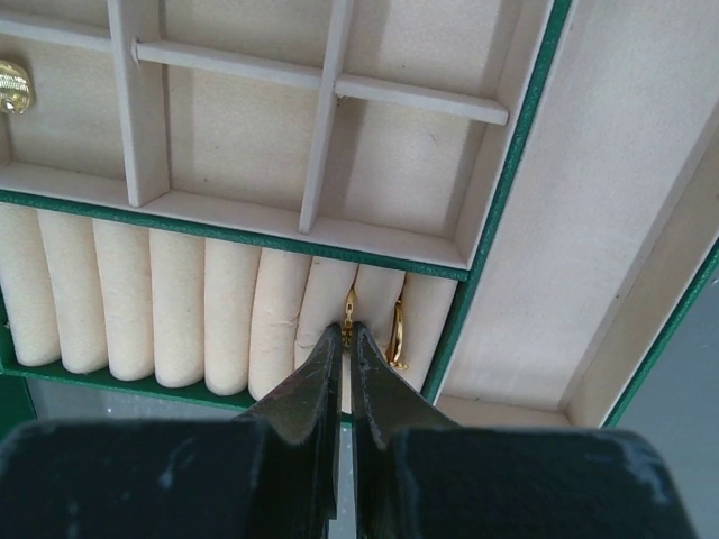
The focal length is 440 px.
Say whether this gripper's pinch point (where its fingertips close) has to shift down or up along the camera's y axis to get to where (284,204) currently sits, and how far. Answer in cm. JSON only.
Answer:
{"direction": "up", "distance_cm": 4.1}

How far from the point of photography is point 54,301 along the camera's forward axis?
0.14 metres

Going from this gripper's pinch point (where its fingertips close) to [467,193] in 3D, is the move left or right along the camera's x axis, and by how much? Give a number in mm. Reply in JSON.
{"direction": "right", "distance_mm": 36}

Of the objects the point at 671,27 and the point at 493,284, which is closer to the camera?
the point at 671,27

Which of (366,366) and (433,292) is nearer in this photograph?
(366,366)

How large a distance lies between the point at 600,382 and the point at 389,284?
89mm

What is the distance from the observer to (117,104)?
0.413ft

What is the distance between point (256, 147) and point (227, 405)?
89 millimetres

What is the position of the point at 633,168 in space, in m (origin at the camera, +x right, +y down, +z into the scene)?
(0.081, -0.031, 0.130)

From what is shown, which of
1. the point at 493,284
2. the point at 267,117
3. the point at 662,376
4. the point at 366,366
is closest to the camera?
the point at 366,366

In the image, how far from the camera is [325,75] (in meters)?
0.10

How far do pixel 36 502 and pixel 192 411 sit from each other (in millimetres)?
172

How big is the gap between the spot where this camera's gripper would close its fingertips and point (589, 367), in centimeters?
9.2

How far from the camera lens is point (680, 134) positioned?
0.409ft

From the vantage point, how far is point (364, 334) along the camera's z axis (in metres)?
0.13

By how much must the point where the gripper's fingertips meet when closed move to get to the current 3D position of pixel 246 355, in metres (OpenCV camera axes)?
(-0.035, 0.008, 0.002)

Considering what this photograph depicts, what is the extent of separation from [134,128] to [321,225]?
2.21 inches

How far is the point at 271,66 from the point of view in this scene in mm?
108

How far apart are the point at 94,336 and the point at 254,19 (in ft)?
0.37

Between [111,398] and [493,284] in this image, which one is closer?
[493,284]

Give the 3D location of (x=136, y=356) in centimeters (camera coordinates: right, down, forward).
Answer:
(-7.7, 2.9, 15.1)

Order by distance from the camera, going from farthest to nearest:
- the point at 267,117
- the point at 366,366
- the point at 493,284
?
the point at 493,284 > the point at 267,117 > the point at 366,366

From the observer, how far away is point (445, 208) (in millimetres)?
135

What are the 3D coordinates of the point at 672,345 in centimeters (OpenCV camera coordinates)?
(11.8, 2.7, 16.5)

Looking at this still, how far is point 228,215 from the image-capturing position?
0.13 metres

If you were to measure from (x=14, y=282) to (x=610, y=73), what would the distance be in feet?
0.61

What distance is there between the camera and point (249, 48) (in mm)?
117
